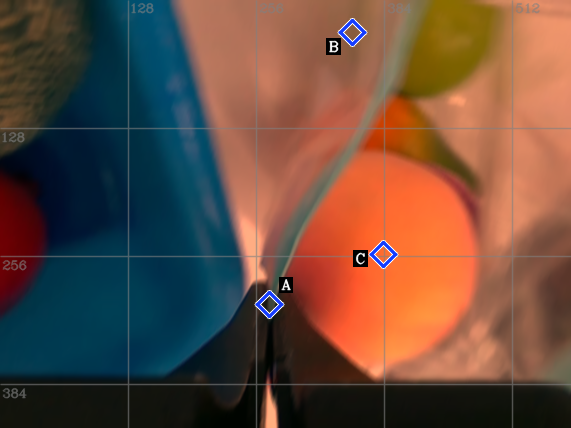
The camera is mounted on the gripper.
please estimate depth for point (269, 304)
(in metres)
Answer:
0.124m
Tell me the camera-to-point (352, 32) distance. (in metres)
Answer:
0.291m
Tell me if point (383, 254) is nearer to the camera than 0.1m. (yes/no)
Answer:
no
